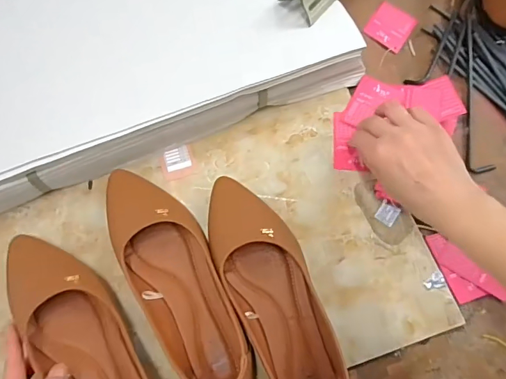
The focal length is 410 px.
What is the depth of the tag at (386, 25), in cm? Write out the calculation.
Edge pixels: (371, 15), (409, 39)
Real span ≈ 6.0 cm
Apparent span = √((409 - 371)² + (39 - 15)²) = 45 px
Depth = focal length × real span / apparent span = 410 × 6.0 / 45 = 54.7 cm
